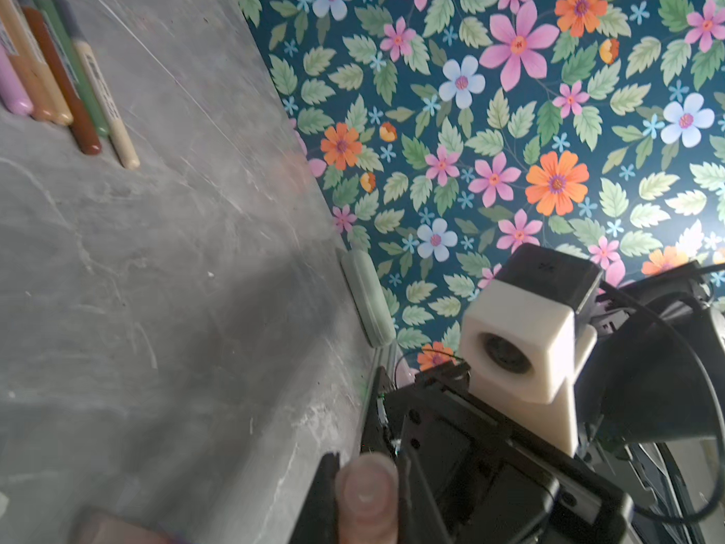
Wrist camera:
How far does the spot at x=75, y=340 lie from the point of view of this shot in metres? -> 0.171 metres.
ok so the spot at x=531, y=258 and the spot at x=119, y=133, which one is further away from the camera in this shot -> The spot at x=119, y=133.
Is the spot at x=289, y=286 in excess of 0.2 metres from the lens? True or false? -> True.
